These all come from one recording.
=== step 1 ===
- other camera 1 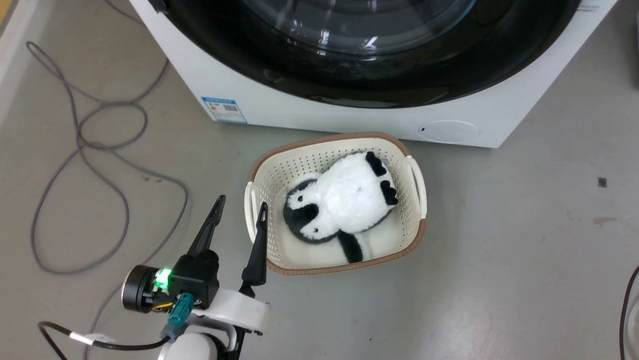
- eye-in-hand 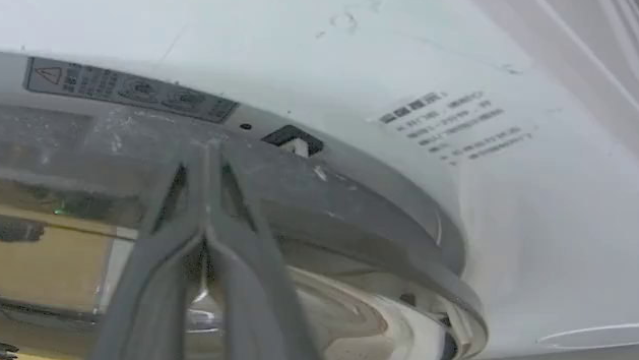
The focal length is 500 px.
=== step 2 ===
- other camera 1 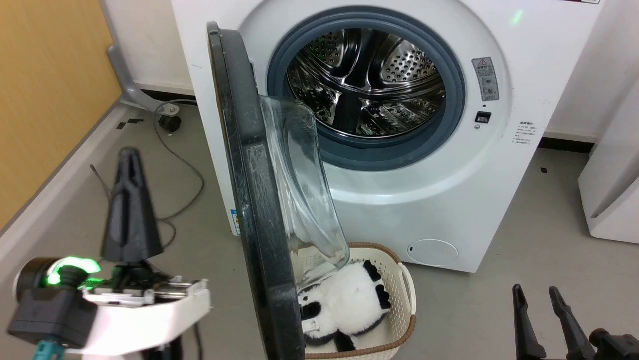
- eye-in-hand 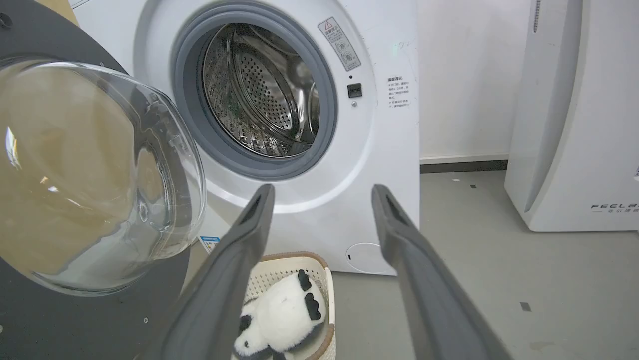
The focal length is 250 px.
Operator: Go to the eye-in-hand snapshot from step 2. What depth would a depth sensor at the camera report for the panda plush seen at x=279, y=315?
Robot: The depth is 49.0 centimetres.
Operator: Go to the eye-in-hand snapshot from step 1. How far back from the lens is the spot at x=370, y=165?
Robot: 19.5 centimetres from the camera.
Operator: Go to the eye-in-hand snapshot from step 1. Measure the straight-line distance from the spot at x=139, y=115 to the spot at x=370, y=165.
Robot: About 8.8 centimetres.
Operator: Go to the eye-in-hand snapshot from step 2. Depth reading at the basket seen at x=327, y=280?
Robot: The basket seen at x=327, y=280 sits about 48.3 centimetres away.
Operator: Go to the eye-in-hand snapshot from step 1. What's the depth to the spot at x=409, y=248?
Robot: I'd estimate 18.8 centimetres.
